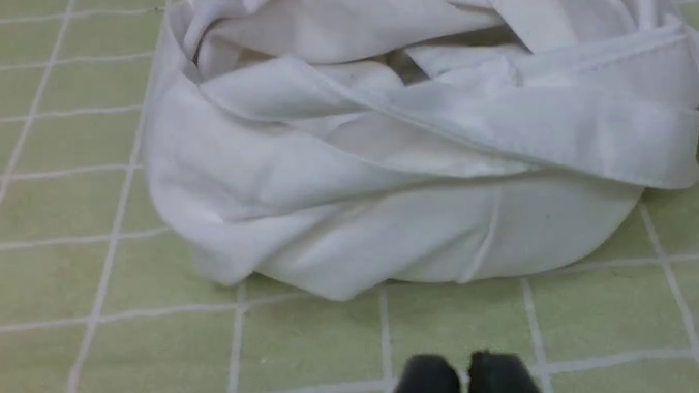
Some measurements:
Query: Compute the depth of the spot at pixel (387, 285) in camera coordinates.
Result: 30.8 centimeters
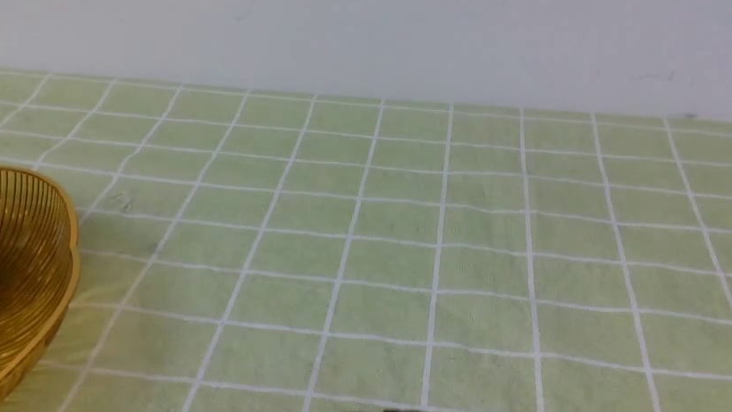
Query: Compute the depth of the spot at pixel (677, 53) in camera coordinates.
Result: 50.9 centimeters
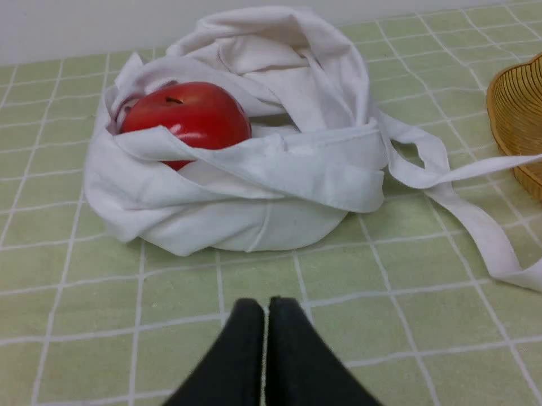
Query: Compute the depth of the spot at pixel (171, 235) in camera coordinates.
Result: 26.5 centimeters
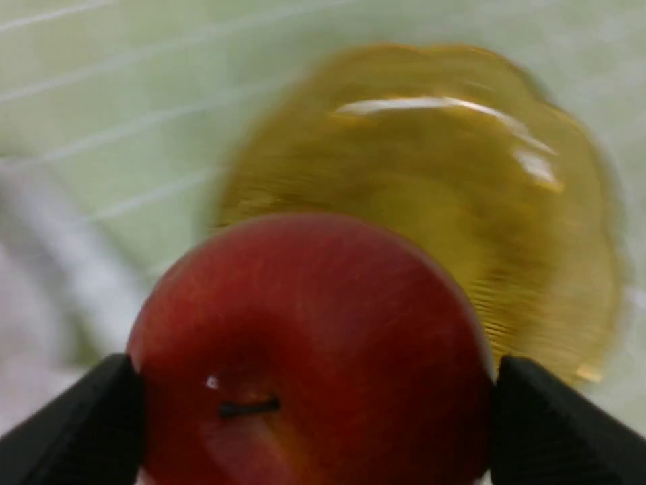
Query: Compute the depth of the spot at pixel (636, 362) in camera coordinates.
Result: 40.0 centimeters
